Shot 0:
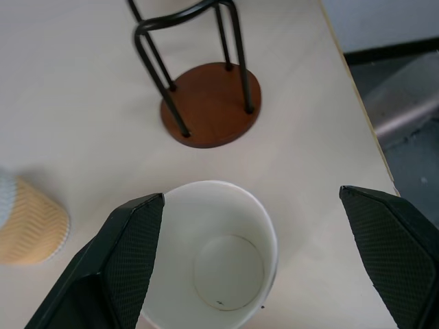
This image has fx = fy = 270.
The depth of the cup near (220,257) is 213 mm.
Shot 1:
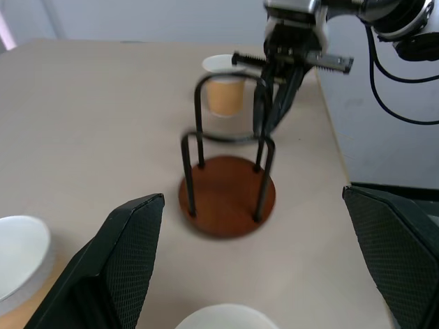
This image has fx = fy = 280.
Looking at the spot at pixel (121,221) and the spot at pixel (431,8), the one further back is the spot at pixel (431,8).
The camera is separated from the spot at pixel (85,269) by 60 mm.
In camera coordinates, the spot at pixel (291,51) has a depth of 259 mm.
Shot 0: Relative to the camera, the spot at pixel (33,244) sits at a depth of 203 mm.
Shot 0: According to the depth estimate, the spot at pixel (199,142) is 253 mm from the camera.
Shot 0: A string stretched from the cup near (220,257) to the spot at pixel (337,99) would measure 181 mm.
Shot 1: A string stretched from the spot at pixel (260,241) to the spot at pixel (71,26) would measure 914 mm.
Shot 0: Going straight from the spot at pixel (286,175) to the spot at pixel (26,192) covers 202 mm.
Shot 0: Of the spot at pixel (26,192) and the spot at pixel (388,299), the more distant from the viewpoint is the spot at pixel (26,192).
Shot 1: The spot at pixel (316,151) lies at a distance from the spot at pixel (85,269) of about 364 mm.
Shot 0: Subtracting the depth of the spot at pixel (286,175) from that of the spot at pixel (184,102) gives 44 mm.
